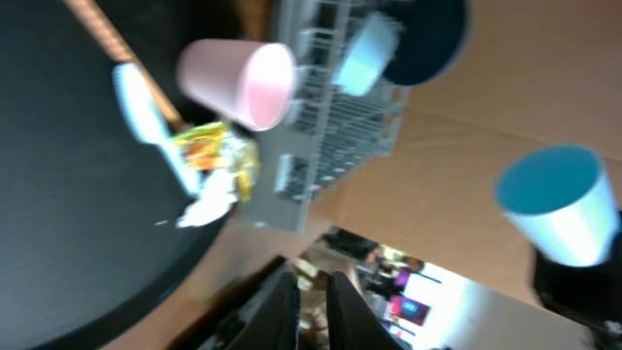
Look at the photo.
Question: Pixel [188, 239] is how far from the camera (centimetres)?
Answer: Roughly 37.8 centimetres.

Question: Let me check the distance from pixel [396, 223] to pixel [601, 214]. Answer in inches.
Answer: approx 27.4 inches

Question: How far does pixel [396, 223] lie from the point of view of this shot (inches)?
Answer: Roughly 36.0 inches from the viewpoint.

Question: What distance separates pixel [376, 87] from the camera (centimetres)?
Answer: About 79.6 centimetres.

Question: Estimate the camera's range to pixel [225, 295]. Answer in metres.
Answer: About 0.515 metres from the camera.

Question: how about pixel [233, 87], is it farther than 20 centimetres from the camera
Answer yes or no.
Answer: Yes

